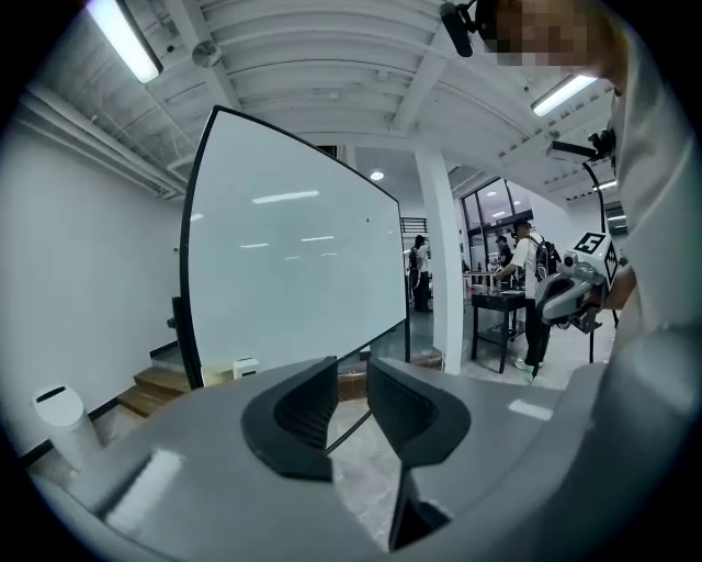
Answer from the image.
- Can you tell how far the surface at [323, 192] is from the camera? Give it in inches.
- 24.3 in
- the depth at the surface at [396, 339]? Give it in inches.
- 82.4 in
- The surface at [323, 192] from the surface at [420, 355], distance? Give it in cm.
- 174.8 cm
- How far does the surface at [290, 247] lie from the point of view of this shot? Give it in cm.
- 50.6 cm
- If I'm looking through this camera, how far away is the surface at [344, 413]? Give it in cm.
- 120.3 cm
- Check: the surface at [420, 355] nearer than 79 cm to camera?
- No
